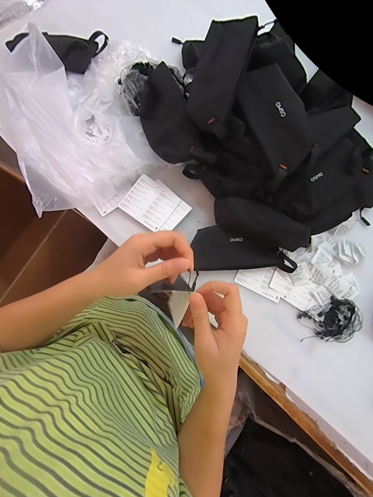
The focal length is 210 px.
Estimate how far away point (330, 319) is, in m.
0.42
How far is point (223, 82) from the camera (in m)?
0.34
